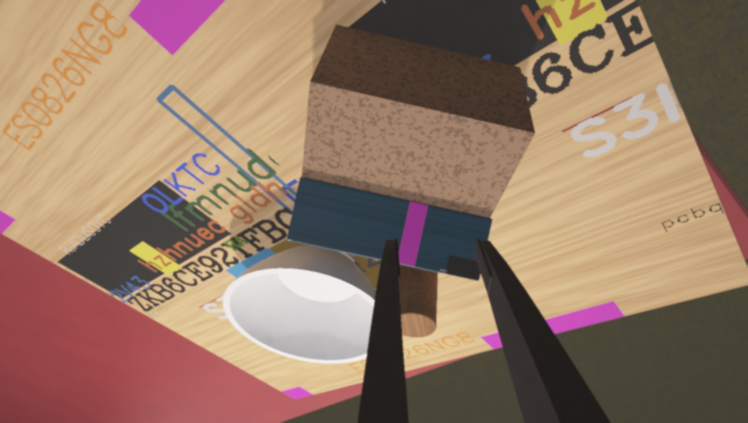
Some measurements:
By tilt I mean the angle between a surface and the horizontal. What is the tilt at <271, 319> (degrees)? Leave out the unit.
59

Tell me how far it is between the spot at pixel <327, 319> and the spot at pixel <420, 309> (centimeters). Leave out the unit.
11.0

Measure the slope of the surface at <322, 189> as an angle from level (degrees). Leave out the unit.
44

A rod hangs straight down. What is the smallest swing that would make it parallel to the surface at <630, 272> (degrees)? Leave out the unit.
90

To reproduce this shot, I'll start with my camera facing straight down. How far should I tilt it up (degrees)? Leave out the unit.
45

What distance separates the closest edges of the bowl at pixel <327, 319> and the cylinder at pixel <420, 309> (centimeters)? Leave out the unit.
0.4

